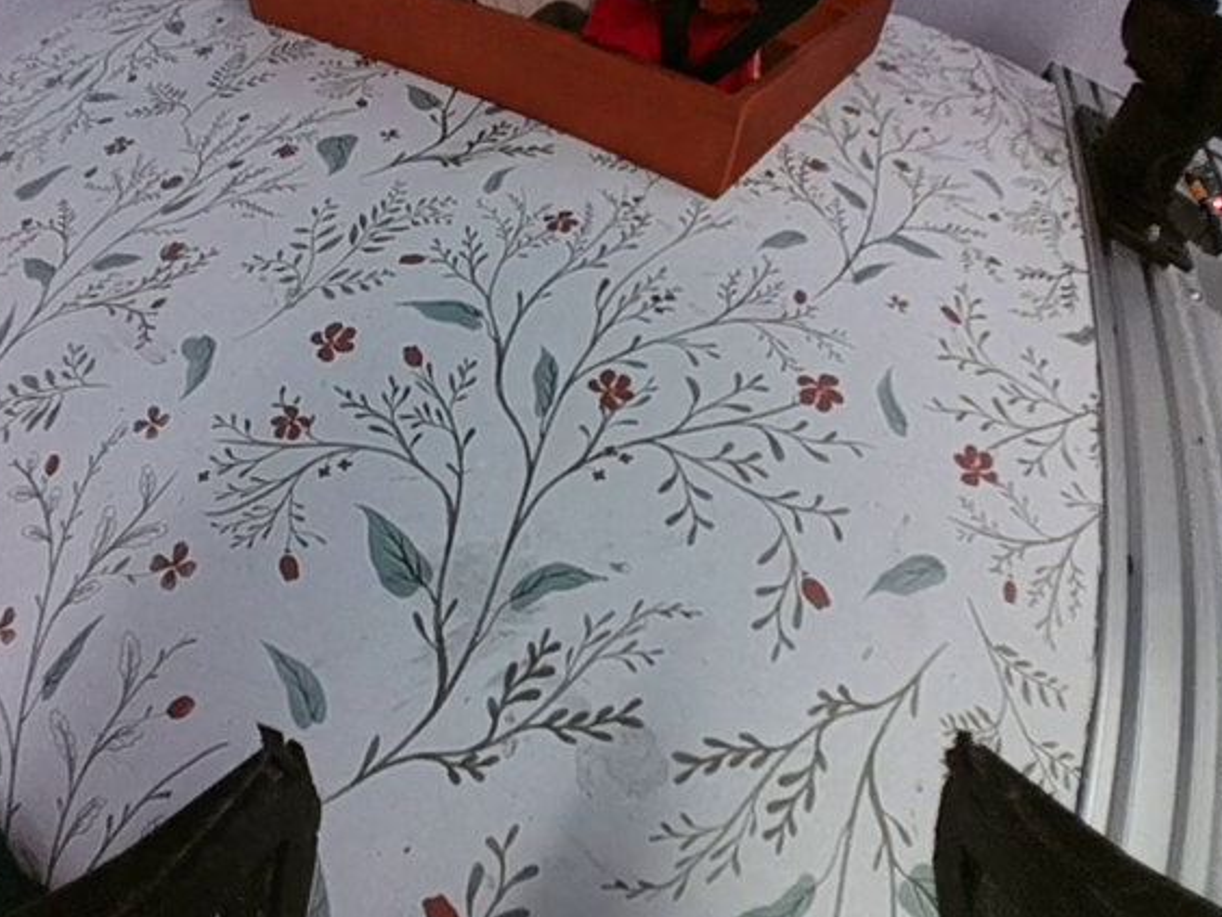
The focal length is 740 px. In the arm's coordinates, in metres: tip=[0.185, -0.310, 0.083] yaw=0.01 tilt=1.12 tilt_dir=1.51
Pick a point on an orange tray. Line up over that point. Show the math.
Orange tray: pixel (696, 133)
Where the gripper would land: (575, 844)
Offset right in the picture ≈ 0.039 m
Offset up in the picture ≈ 0.262 m
Picture right, in the arm's axes = (cos(yaw), sin(yaw)) = (cos(0.01), sin(0.01)) = (1.000, 0.010)
Picture up, in the arm's axes = (-sin(yaw), cos(yaw)) = (-0.010, 1.000)
Move = offset right × picture right + offset up × picture up = 0.039 × (1.000, 0.010) + 0.262 × (-0.010, 1.000) = (0.036, 0.262) m
New position = tip + move = (0.185, -0.310) + (0.036, 0.262) = (0.221, -0.048) m
Distance to move = √(0.036² + 0.262²) = 0.264 m
Lined up already (within 0.02 m)? 0.264 ≥ 0.02, so no
